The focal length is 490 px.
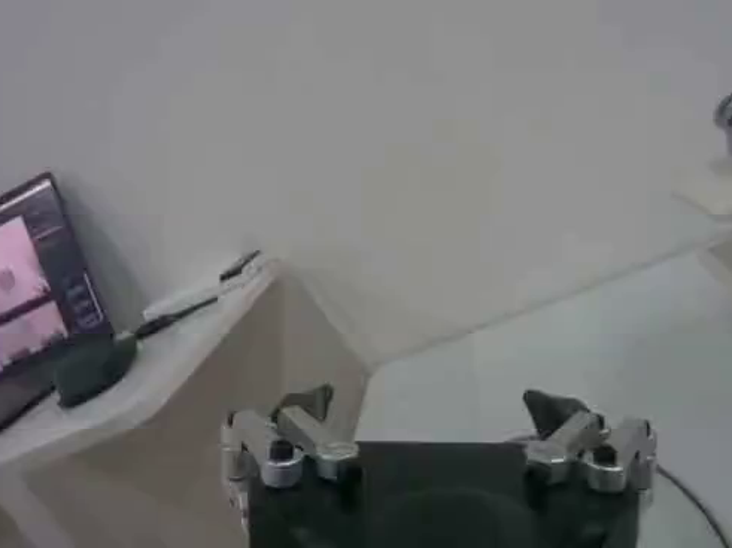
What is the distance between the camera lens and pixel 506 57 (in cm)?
57.7

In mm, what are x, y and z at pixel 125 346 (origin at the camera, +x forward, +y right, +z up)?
(560, -262, -79)

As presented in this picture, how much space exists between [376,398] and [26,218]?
1.863 ft

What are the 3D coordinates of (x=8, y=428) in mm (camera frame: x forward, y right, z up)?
(527, -362, -157)

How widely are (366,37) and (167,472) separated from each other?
797 mm

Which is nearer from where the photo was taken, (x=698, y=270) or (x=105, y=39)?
(x=698, y=270)

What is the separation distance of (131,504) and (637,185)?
1.013m

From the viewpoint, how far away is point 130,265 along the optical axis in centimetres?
76.9

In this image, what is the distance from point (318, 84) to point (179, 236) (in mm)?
301

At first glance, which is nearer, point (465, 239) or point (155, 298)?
point (465, 239)

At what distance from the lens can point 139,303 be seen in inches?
31.00

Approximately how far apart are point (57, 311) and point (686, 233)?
2.879ft

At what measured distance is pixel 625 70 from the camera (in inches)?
21.88

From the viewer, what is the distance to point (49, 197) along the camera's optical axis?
73.4 cm

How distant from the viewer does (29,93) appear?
70.3 cm

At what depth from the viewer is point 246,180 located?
692mm

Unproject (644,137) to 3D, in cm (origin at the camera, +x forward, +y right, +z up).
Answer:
(57.7, 34.4, 16.8)

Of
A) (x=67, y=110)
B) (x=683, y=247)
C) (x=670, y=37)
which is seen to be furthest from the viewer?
(x=67, y=110)

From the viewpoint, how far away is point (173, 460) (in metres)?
0.894

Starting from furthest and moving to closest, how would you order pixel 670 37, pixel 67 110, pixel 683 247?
pixel 67 110
pixel 683 247
pixel 670 37

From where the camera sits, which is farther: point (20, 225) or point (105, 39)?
point (20, 225)

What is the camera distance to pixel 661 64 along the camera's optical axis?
0.546 metres

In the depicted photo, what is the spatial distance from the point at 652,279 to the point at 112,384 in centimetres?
61.9
